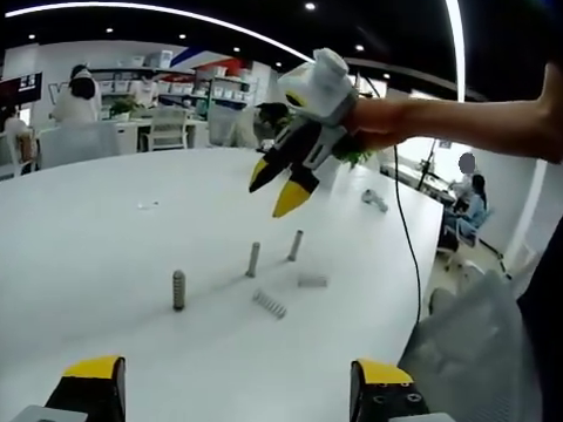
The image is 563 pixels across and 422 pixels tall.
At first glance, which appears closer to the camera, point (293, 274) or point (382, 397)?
point (382, 397)

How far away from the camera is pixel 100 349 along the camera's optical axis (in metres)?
0.183

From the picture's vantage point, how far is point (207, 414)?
0.535 feet

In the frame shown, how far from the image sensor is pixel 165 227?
17.90 inches

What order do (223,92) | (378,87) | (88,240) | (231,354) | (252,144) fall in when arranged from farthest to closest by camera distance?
(223,92), (378,87), (252,144), (88,240), (231,354)

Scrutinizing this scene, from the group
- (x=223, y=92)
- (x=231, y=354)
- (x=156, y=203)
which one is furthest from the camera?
(x=223, y=92)

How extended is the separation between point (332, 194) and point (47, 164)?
1.255 meters

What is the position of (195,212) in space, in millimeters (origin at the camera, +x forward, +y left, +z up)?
(543, 196, -1)

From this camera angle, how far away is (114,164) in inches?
31.34

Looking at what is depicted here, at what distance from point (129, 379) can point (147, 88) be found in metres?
4.975

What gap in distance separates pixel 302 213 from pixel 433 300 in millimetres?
809

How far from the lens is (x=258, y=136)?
176.7 centimetres

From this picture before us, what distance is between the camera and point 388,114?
26.6 cm

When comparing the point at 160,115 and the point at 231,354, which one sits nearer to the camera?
the point at 231,354

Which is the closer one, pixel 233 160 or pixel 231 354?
pixel 231 354

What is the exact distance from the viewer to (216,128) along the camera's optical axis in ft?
7.108

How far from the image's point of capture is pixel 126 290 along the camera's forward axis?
0.277 meters

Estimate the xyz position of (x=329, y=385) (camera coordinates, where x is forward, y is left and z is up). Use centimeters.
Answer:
(22.5, -6.2, -19.0)

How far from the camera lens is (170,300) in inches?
11.28

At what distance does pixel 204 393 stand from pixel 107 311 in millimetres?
164

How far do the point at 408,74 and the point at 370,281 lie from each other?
559.5cm

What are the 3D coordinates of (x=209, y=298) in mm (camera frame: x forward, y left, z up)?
(310, 97, -118)

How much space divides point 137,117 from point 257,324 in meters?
3.761
